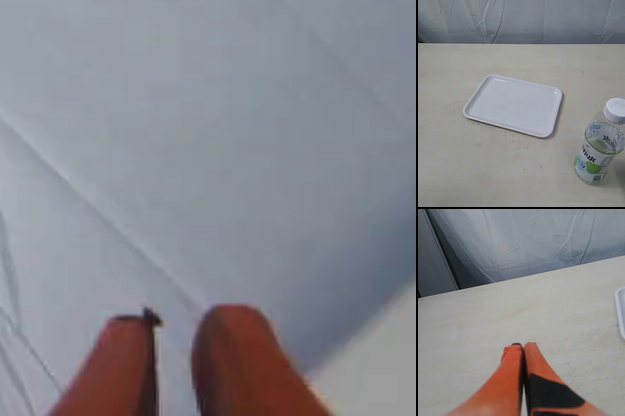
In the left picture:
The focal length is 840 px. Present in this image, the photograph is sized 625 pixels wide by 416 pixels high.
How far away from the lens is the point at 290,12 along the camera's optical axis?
0.707 meters

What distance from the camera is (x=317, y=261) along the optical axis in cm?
78.9

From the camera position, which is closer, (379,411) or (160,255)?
(379,411)

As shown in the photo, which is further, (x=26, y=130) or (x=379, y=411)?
(x=26, y=130)

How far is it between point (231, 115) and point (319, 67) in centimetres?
8.7

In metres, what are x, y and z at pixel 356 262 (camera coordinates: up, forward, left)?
(-0.050, 0.787, -0.136)

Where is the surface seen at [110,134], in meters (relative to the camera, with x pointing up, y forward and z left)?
(0.067, 0.757, 0.088)

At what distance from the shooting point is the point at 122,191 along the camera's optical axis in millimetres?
777

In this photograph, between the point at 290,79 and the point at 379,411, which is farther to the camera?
the point at 290,79

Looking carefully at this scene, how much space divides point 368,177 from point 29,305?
34.8cm

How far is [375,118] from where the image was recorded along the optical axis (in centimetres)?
73.8

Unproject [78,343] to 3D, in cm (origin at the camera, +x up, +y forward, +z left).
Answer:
(-13.2, 83.7, 12.8)

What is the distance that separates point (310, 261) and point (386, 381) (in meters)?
0.177

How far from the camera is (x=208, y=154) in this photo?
0.759 m

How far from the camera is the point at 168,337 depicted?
828mm

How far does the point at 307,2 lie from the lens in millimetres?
704

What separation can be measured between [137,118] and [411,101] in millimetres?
239

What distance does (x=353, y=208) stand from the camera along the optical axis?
2.522 feet

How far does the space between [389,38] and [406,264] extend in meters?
0.209

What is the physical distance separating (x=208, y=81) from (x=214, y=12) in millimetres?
60

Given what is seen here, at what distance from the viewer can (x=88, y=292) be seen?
2.683ft
